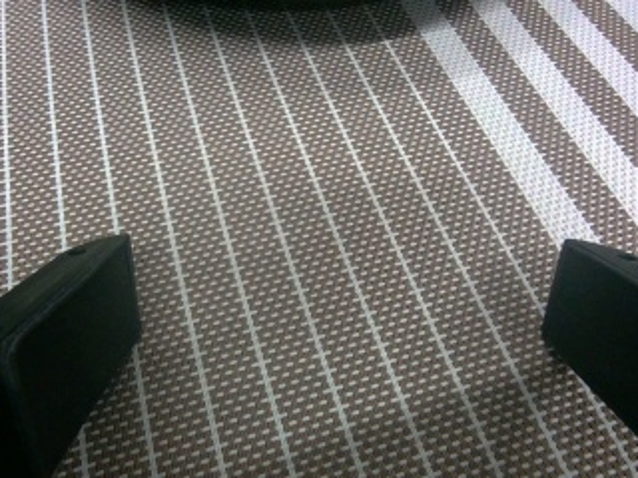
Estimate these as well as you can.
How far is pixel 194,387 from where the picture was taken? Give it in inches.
3.5 inches.
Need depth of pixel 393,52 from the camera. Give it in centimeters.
13.7 centimeters.
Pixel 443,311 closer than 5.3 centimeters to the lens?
Nope.
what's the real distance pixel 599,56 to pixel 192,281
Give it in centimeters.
14.1 centimeters.
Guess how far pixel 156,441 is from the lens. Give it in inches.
3.4 inches.
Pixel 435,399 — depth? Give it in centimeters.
9.2 centimeters.
